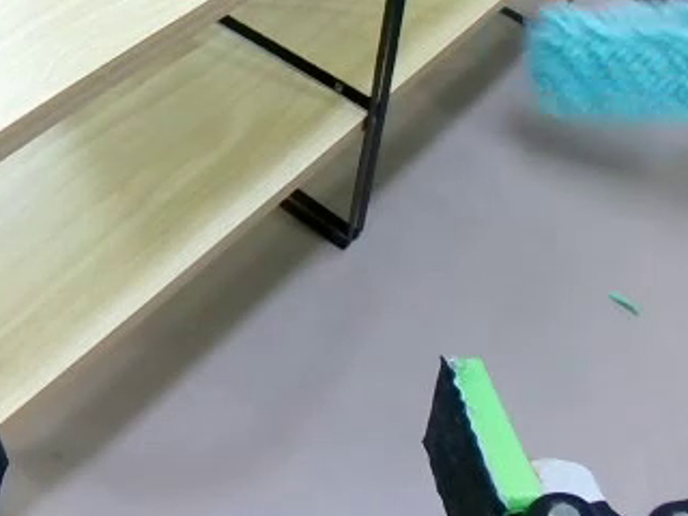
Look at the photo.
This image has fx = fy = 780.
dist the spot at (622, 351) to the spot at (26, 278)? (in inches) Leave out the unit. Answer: 19.1
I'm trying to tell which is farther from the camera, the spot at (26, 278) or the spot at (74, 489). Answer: spot at (74, 489)
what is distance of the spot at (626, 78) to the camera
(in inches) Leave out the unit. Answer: 26.3
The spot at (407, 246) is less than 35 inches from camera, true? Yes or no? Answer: yes
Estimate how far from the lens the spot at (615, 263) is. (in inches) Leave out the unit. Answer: 27.6
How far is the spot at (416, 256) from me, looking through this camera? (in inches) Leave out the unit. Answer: 26.8
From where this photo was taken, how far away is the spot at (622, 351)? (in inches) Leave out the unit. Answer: 25.5
